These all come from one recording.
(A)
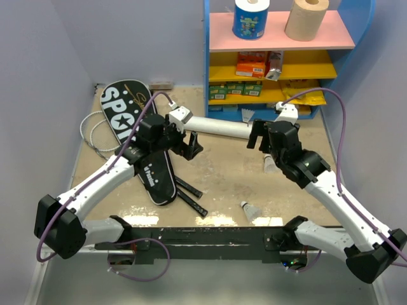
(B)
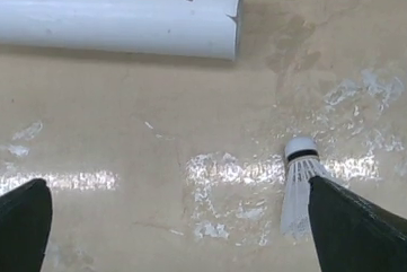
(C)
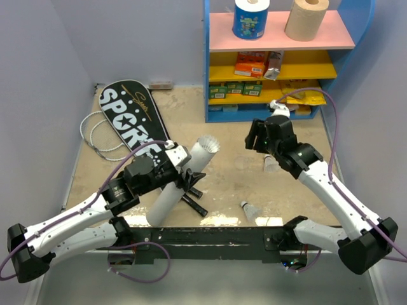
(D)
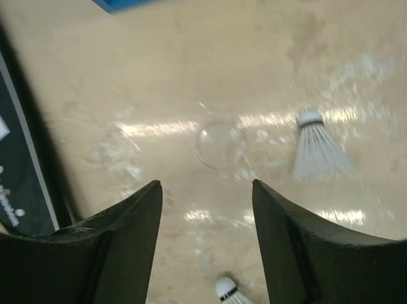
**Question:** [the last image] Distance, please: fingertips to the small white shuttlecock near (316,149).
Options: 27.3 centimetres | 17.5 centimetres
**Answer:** 17.5 centimetres

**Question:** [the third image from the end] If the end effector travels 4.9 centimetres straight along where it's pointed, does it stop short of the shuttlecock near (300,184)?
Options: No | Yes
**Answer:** Yes

